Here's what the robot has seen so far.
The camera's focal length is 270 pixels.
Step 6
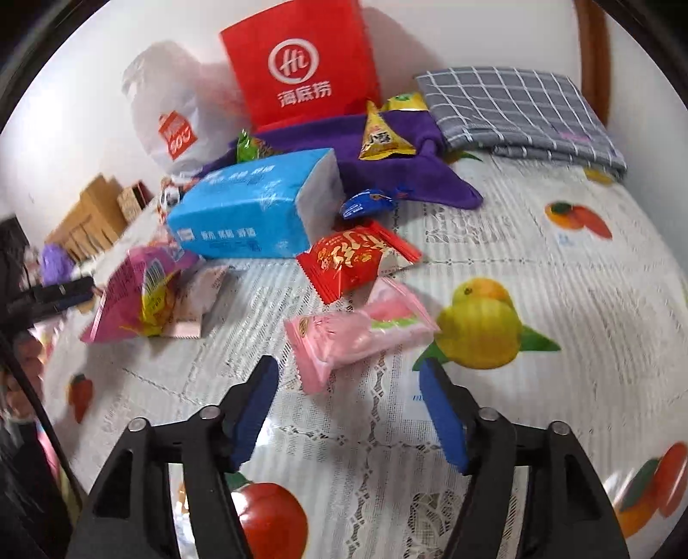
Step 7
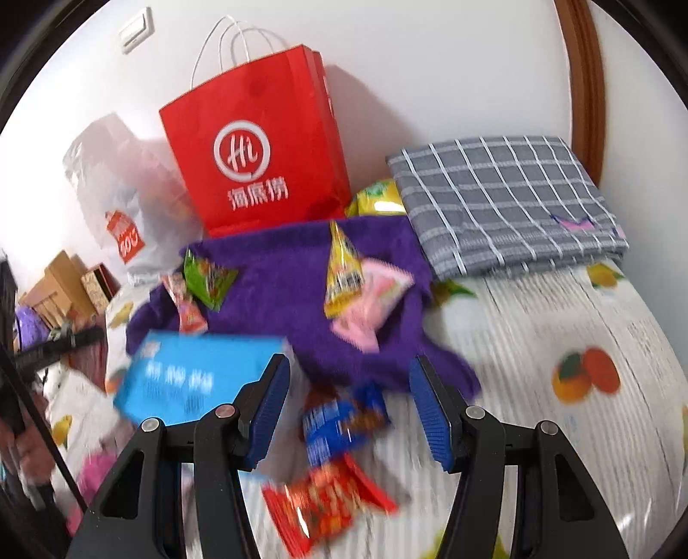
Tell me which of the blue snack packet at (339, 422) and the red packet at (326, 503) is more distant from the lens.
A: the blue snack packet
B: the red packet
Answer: A
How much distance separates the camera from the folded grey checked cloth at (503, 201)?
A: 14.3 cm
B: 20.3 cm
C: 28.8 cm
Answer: C
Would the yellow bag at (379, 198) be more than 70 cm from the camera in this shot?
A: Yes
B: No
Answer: B
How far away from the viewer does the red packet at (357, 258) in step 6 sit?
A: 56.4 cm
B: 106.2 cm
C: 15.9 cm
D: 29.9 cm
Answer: C
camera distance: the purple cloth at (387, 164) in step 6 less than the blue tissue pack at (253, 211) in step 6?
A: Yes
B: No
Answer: B
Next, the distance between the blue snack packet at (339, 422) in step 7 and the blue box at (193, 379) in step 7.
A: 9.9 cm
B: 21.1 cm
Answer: A
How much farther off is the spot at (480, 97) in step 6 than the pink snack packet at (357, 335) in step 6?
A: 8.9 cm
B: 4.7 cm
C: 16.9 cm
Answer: C
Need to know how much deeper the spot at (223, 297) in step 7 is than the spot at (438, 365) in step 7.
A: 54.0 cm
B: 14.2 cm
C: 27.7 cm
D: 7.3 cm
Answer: B
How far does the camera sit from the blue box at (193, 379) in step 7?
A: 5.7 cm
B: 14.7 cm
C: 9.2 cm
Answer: B
